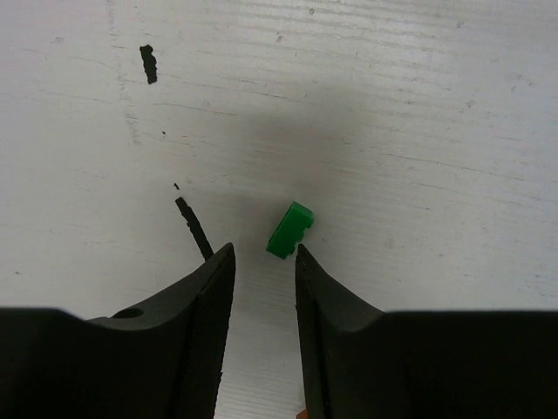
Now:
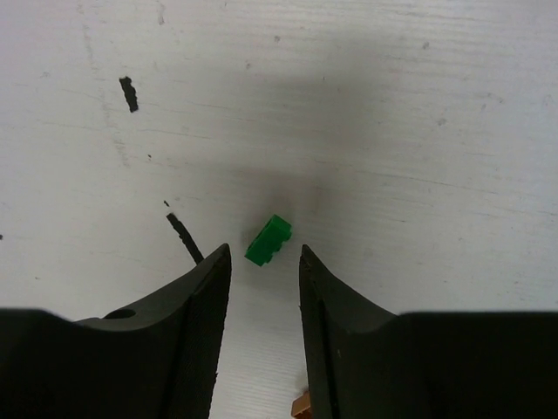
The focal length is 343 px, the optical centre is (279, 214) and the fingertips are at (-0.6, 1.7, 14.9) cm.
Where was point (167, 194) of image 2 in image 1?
[179, 175]
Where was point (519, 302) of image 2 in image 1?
[538, 298]
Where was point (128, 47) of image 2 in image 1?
[153, 13]
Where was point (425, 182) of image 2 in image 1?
[451, 166]
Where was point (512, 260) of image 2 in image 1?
[534, 252]
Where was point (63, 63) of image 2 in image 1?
[79, 28]
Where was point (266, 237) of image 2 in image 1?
[287, 226]
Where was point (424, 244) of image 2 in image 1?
[446, 234]
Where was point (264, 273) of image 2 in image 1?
[282, 267]
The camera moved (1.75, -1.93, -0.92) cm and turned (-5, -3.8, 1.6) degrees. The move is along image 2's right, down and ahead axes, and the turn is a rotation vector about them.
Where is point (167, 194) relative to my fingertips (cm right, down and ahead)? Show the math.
In image 1: (179, 175)
Lens distortion: small
With the camera's turn undone = (179, 175) rotated by (5, 3.8, -1.6) degrees = (201, 148)
Shift in y = 148 - 194 = -46 px
Pixels from centre = 148 - 214 = -66 px
Depth = (focal length * move down - pixels from centre * move ahead) / shift = (343 * (-1.93) - (-66) * (-0.92)) / (-46) = (-661.99 - 60.72) / (-46) = -722.71 / (-46) = 15.7 cm
Right of the camera = (x - centre x) * depth / focal length = (167 - 279) * 15.7 / 343 = -5.1 cm
Down from the camera = (y - centre y) * depth / focal length = (194 - 214) * 15.7 / 343 = -0.9 cm
From the fingertips = (right, down, depth) - fingertips = (-5.1, -0.9, 15.7) - (-0.6, 1.7, 14.9) = (-4.5, -2.6, 0.8) cm
Would closing now pinch that exact spot? no
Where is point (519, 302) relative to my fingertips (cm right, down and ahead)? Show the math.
In image 1: (538, 298)
Lens distortion: small
With the camera's turn undone = (538, 298) rotated by (5, 3.8, -1.6) degrees = (573, 263)
Shift in x = 573 - 519 = 54 px
Pixels from centre = 573 - 279 = 294 px
Depth = (focal length * move right - pixels from centre * move ahead) / shift = (343 * 1.75 - 294 * (-0.92)) / 54 = (600.25 - (-270.48)) / 54 = 870.73 / 54 = 16.1 cm
Right of the camera: about 11.4 cm
Down from the camera: about 4.2 cm
From the fingertips = (right, down, depth) - fingertips = (11.4, 4.2, 16.1) - (-0.6, 1.7, 14.9) = (12.0, 2.5, 1.2) cm
Would closing now pinch that exact spot? no
